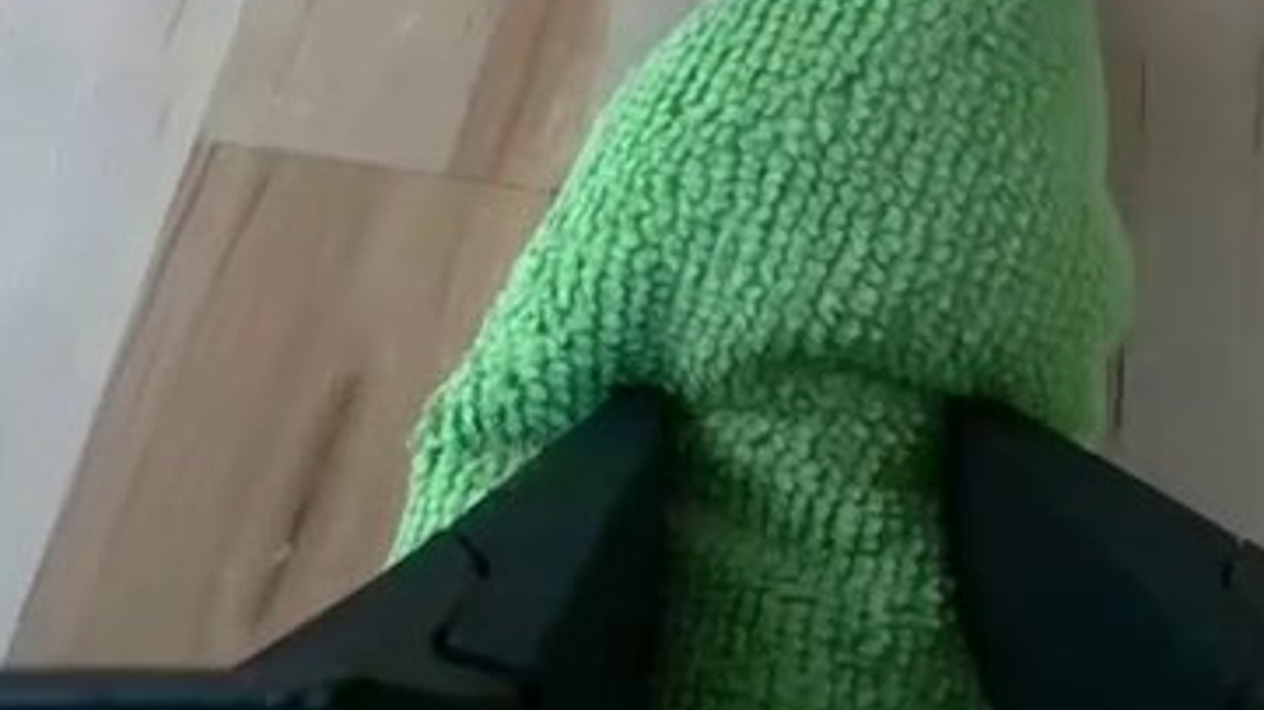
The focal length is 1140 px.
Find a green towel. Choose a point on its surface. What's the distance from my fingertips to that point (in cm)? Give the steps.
Where the fingertips would meet: at (828, 454), depth ≈ 11.0 cm
Green towel: at (828, 257), depth ≈ 10.0 cm
Ahead = object depth - fingertip depth = 10.0 - 11.0 = -1.0 cm
Right of the fingertips ≈ -0.1 cm
Down from the fingertips ≈ -1.9 cm
Total distance = √(ahead² + right² + down²) = √((-1.0)² + (-0.1)² + (-1.9)²) = 2.1 cm
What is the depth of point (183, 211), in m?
0.129
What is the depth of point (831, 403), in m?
0.100
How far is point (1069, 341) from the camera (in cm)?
10.5
